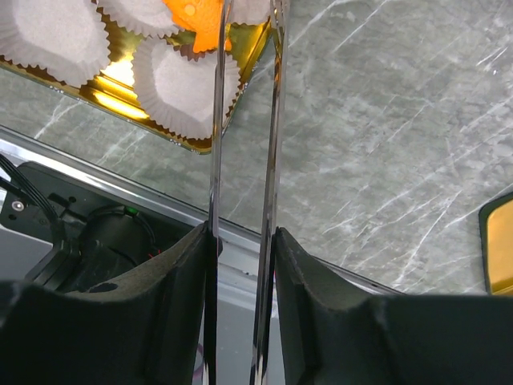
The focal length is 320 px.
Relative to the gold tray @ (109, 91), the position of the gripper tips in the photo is lower.
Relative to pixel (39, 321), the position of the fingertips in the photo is higher.
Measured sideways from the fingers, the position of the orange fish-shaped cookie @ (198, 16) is 0.034 m left.
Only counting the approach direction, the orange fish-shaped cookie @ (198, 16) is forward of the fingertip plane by 0.143 m.
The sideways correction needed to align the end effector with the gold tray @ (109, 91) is 0.114 m left.
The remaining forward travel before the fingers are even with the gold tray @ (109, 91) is 0.142 m.
